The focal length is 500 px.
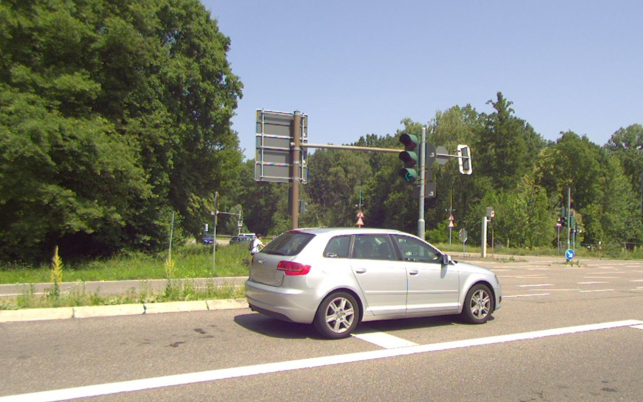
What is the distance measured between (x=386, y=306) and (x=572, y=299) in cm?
539

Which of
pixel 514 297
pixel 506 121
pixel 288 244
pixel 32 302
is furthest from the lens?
pixel 506 121

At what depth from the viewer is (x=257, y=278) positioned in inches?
243

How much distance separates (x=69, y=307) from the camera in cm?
732

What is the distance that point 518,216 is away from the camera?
5713 cm

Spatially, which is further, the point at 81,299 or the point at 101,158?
the point at 101,158

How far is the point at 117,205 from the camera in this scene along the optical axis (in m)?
24.1

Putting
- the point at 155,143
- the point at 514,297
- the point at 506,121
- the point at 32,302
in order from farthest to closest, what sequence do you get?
1. the point at 506,121
2. the point at 155,143
3. the point at 514,297
4. the point at 32,302

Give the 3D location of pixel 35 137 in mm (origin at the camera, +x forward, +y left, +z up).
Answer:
(18767, 10621, 2244)

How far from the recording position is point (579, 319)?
7875 millimetres

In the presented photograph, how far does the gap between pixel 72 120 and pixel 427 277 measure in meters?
19.2

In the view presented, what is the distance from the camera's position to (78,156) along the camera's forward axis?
2071 centimetres

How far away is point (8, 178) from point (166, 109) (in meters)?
9.35

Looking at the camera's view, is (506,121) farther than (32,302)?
Yes

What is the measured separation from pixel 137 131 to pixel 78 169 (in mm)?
6735

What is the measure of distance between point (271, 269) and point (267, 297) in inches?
12.6

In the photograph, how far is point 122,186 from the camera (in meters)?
22.5

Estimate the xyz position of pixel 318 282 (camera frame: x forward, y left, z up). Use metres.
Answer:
(6.19, 0.04, -0.98)

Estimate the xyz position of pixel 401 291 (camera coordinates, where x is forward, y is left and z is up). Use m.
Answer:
(7.04, -1.13, -1.24)

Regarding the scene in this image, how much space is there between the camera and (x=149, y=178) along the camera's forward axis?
88.8 feet

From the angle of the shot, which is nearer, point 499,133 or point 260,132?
point 260,132

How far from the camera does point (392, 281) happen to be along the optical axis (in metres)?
6.93

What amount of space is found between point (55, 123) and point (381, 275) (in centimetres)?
1780
